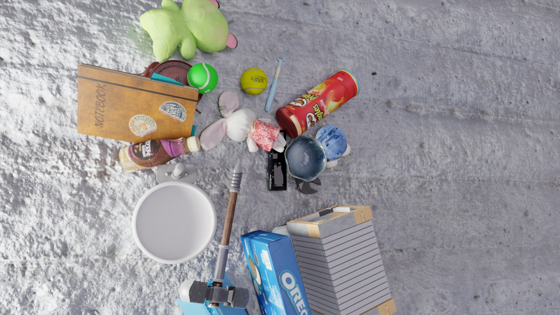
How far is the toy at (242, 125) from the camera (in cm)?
93.8
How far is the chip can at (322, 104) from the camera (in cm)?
101.2
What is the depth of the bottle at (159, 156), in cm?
86.8
